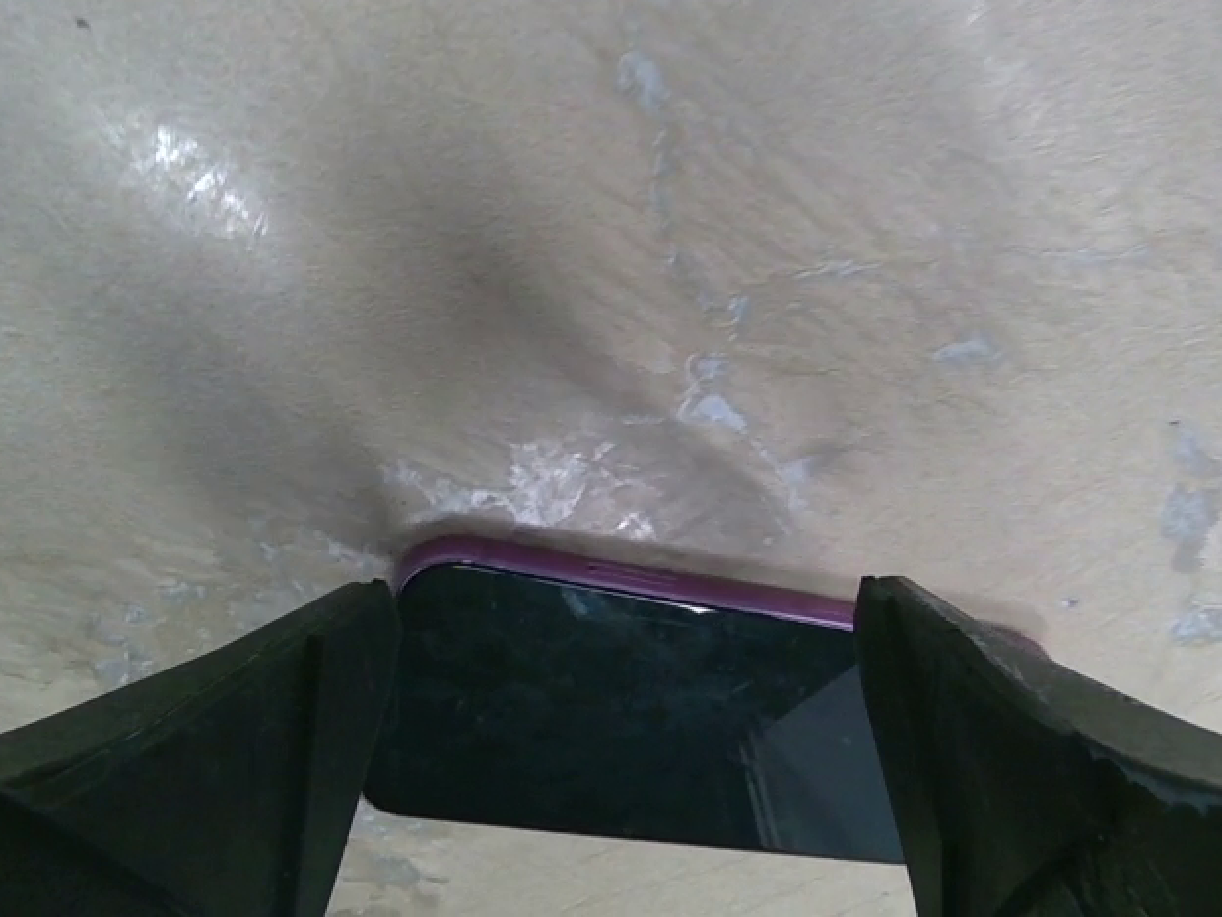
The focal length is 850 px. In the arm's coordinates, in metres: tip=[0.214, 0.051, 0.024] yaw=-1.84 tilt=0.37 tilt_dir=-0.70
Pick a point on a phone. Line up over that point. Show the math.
Phone: at (627, 699)
Going straight down, the gripper lands at: (617, 538)
Gap right in the picture ≈ 0.001 m
Gap up in the picture ≈ -0.036 m
Picture right, in the arm's axes = (cos(yaw), sin(yaw)) = (cos(-1.84), sin(-1.84)) = (-0.266, -0.964)
Picture up, in the arm's axes = (-sin(yaw), cos(yaw)) = (0.964, -0.266)
Move = gap right · picture right + gap up · picture up = 0.001 · (-0.266, -0.964) + (-0.036) · (0.964, -0.266) = (-0.035, 0.009) m
Goal = tip + move = (0.214, 0.051) + (-0.035, 0.009) = (0.179, 0.060) m
Length of the move = √((-0.035)² + 0.009²) = 0.036 m
Lined up already (within 0.02 m)? 0.036 ≥ 0.02, so no
